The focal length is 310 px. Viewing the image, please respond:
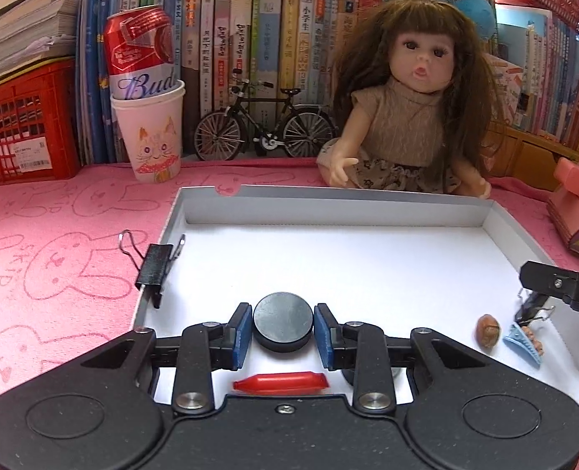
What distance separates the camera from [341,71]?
0.289 metres

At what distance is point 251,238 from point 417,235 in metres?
0.145

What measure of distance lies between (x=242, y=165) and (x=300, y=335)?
0.239 meters

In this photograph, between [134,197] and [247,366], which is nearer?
[247,366]

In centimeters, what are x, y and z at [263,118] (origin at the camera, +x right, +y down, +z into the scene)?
(-3.1, -14.1, 35.7)

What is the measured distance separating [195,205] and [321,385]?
165 millimetres

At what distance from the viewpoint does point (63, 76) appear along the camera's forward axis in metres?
0.253

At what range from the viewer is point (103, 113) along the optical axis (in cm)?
30.3

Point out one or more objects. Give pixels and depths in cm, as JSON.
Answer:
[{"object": "white shallow box", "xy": [329, 206], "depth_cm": 25.3}, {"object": "model bicycle", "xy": [265, 127], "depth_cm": 36.1}, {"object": "brown nut", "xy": [488, 332], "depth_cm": 16.7}, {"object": "red can", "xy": [140, 50], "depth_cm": 21.8}, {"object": "black round disc", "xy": [283, 317], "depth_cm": 16.0}, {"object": "red cap", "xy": [281, 382], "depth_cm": 13.7}]

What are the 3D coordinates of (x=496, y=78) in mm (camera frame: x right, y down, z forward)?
(295, -221, 328)

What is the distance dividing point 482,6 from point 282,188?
384 millimetres

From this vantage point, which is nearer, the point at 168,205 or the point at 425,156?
the point at 168,205

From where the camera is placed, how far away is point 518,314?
17.7 centimetres

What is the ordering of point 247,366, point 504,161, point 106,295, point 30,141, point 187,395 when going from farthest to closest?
point 504,161
point 30,141
point 106,295
point 247,366
point 187,395

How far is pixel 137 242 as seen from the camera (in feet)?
0.743

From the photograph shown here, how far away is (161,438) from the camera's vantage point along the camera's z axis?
0.153 feet

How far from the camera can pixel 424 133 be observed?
28.7 cm

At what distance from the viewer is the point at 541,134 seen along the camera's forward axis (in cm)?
39.8
